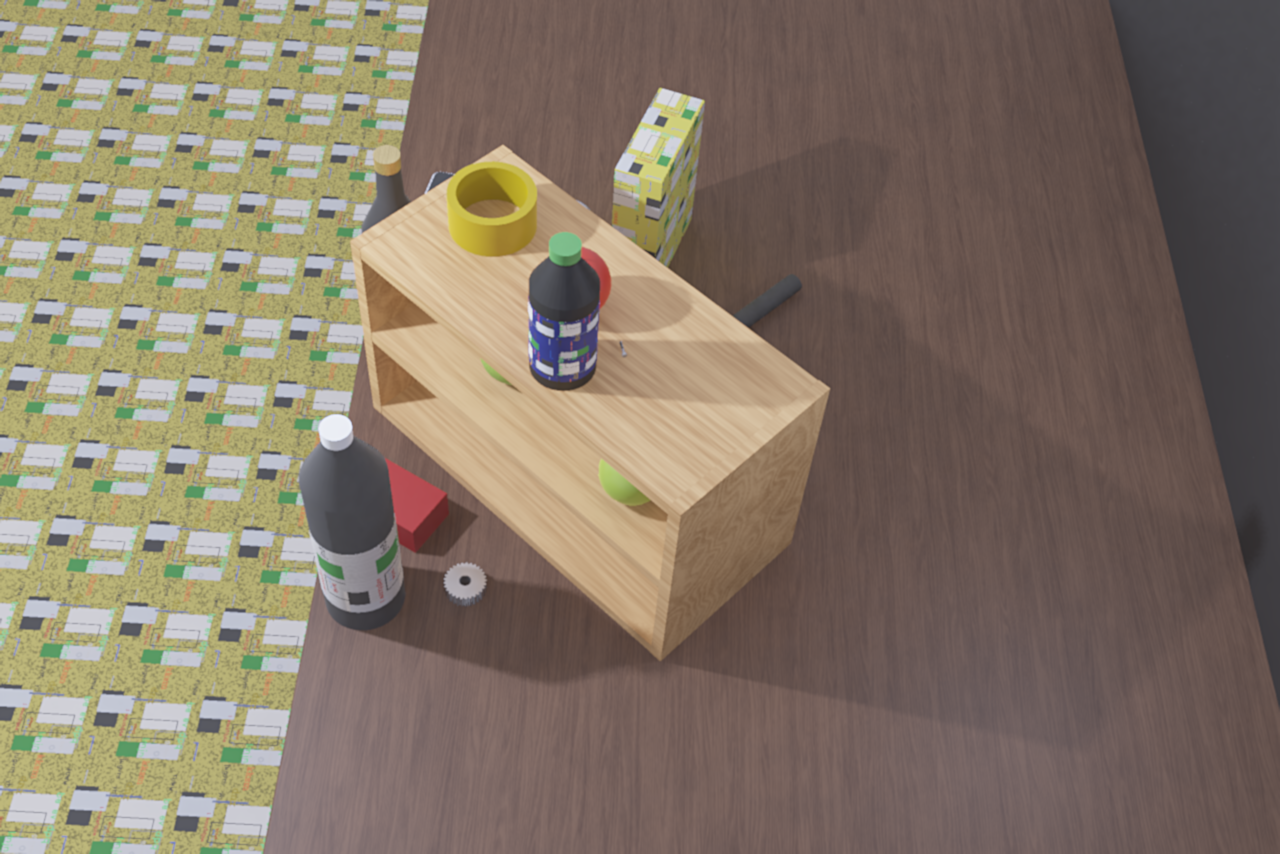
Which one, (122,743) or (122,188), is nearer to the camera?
(122,743)

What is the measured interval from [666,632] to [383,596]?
0.997 feet

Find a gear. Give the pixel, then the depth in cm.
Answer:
[467, 591], 165.2 cm

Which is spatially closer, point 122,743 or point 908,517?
point 908,517

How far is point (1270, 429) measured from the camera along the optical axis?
1.705 meters

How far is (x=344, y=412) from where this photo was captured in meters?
2.911

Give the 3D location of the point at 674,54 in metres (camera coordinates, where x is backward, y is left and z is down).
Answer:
(-2.246, -0.052, -0.558)

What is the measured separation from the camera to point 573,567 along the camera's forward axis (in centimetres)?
168.1

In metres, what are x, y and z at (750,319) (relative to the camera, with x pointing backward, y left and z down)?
(-1.910, -0.141, -0.137)

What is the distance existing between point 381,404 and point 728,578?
18.86 inches

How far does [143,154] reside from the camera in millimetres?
3305

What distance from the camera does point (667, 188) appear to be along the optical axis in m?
1.820

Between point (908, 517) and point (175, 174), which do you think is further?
point (175, 174)

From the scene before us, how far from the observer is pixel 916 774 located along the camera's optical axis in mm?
1570

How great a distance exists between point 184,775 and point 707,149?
1.319 metres

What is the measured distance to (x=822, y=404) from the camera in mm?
1517

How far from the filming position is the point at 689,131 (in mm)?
1840

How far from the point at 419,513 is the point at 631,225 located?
1.490 ft
